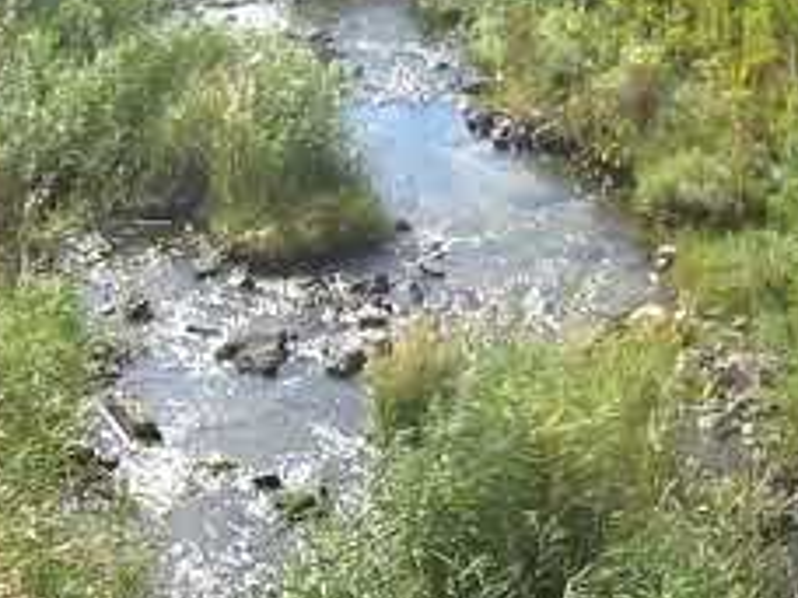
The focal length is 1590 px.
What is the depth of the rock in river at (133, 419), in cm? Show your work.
Edges: (105, 402), (162, 441)
Real size ≈ 41.9 cm
Size in pixels = sqrt((162 - 105)^2 + (441 - 402)^2) = 69 px
Depth = focal length * real size / size in pixels = 1590 * 41.9 / 69 = 965.5 cm
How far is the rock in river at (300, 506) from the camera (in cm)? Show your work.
Edges: (275, 507), (327, 495)
Real size ≈ 29.8 cm
Size in pixels = sqrt((327 - 275)^2 + (507 - 495)^2) = 53 px
Depth = focal length * real size / size in pixels = 1590 * 29.8 / 53 = 894.0 cm
